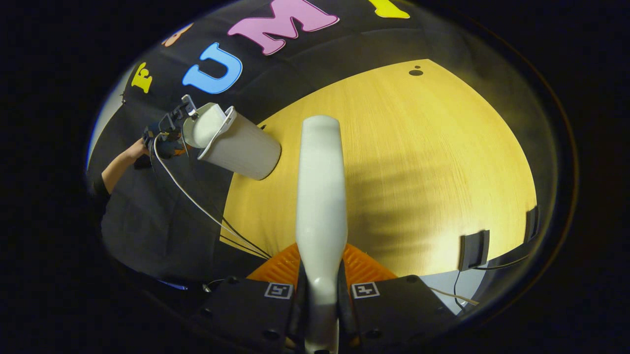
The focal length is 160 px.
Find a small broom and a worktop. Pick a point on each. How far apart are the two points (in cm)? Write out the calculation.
Small broom: at (320, 196), depth ≈ 10.9 cm
Worktop: at (393, 162), depth ≈ 29.8 cm
Gap across the image ≈ 16.9 cm
Depth gap = 29.8 - 10.9 = 18.9 cm
Straight-line distance = √(gap across the image² + depth gap²) = √(16.9² + 18.9²) = 25.4 cm
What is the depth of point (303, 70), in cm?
52.4
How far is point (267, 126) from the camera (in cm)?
76.2
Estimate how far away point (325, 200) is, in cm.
10.8
